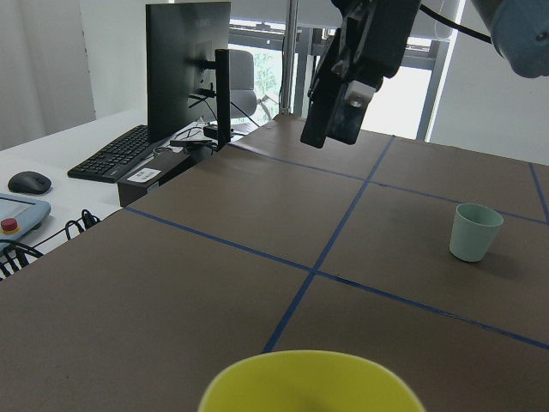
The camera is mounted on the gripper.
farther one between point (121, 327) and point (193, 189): point (193, 189)
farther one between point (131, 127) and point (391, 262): point (131, 127)
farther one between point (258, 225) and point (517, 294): point (258, 225)
